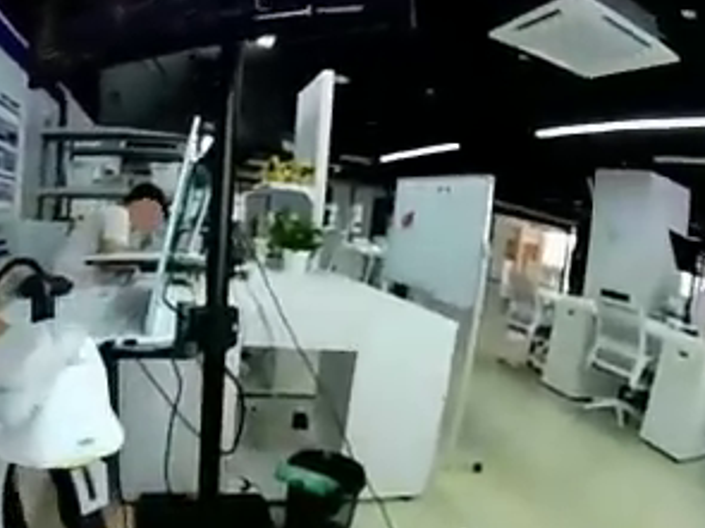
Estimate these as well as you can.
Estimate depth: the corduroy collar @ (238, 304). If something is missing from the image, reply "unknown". unknown
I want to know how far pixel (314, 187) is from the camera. ~3.21 m
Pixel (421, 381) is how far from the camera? ~1.85 m
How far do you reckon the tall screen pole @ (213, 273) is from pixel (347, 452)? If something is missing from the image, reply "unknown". ~1.31 m
